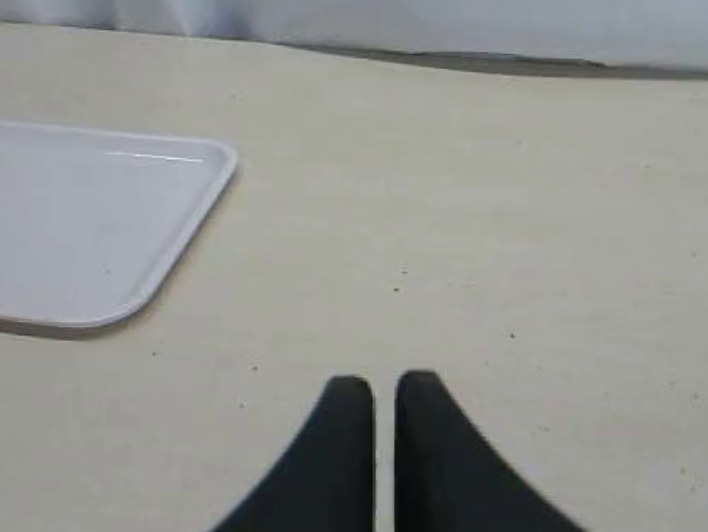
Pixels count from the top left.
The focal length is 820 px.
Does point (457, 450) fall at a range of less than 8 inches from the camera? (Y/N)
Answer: Y
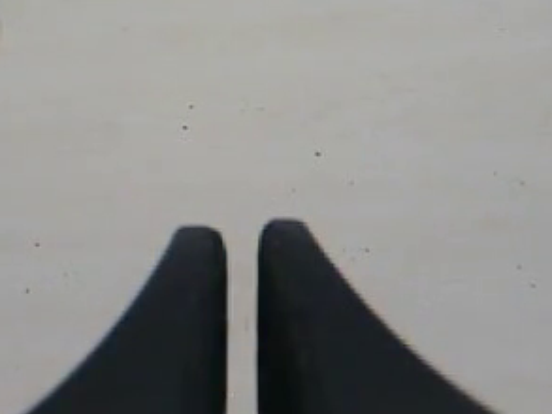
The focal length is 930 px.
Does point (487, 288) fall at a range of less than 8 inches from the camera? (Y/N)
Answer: N
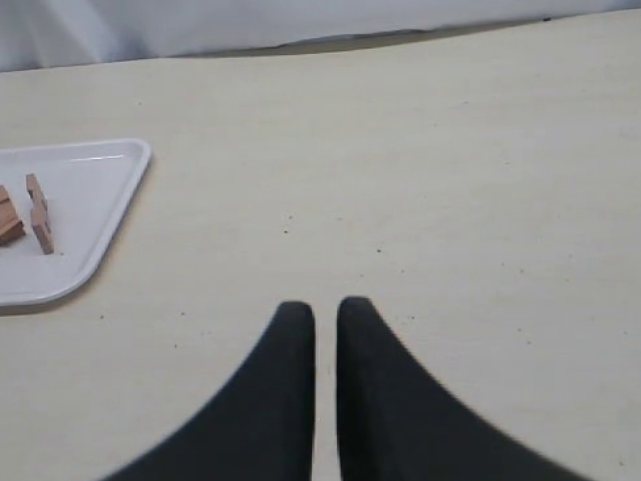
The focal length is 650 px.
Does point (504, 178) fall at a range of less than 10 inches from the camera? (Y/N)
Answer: N
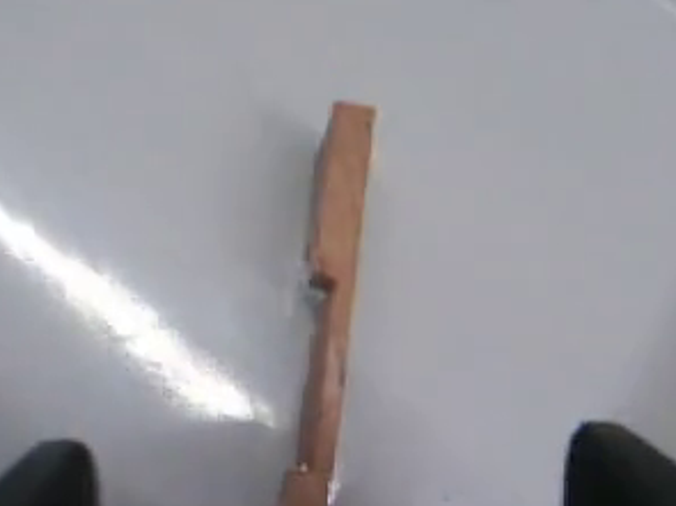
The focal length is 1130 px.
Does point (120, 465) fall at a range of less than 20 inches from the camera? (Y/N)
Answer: Y
